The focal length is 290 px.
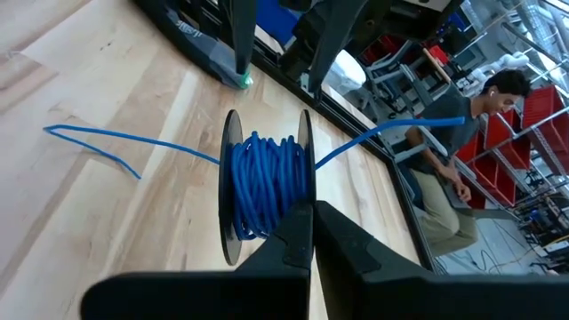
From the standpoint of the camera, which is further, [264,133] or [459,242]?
[459,242]

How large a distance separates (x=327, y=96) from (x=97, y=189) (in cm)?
53.6

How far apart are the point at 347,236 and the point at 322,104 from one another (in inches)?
22.65

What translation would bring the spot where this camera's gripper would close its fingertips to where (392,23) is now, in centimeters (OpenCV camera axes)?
(5.6, -10.4, 6.9)

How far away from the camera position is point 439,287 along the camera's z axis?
3.4 cm

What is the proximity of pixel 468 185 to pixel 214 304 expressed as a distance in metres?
3.64

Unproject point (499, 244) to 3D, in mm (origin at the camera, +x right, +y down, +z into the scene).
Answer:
(3048, 1188, 4073)

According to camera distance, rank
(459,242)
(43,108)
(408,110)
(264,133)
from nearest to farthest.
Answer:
1. (43,108)
2. (264,133)
3. (459,242)
4. (408,110)

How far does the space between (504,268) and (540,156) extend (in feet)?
5.81

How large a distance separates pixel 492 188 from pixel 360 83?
219.7cm

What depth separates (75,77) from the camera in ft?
0.90

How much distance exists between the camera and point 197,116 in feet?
1.19

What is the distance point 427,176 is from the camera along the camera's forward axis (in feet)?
5.80

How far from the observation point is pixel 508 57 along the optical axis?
9.128 ft

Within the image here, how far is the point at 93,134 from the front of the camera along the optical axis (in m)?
0.26

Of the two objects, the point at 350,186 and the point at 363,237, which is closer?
the point at 363,237

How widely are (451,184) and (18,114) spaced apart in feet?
6.42

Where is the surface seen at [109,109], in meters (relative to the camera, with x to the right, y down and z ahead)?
(-0.173, -0.051, 0.280)

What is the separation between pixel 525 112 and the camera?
2.55 m

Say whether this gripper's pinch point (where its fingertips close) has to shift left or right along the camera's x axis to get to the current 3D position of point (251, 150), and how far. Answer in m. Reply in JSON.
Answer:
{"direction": "left", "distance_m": 0.025}

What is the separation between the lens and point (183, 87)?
37.3 cm

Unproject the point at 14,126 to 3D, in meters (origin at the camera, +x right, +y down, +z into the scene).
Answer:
(-0.205, -0.026, 0.216)

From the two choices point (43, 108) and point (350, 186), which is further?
point (350, 186)

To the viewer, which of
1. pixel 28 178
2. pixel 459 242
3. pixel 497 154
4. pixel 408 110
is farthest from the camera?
pixel 408 110

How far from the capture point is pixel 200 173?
1.029 ft

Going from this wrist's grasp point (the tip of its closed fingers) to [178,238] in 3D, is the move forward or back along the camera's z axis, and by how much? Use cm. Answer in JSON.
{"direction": "forward", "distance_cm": 14.6}

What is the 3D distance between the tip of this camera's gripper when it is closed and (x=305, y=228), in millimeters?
32
